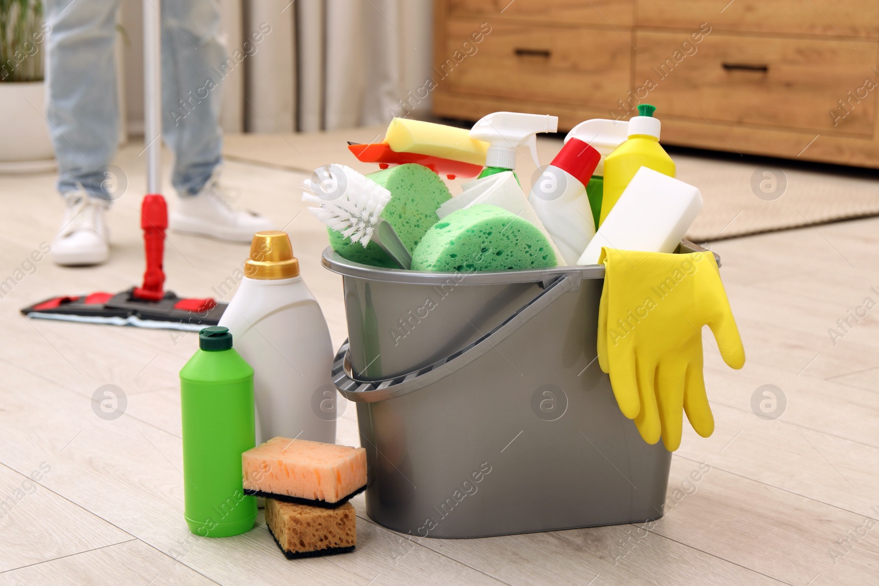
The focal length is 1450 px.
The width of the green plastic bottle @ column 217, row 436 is 0.06m.
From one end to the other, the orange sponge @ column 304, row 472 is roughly 0.11m.
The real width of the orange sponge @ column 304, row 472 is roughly 0.06m.
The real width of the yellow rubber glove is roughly 0.13m.
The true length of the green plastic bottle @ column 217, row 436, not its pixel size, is 0.19m.
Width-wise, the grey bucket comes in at 0.37m.
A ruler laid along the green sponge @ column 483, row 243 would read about 0.12m.
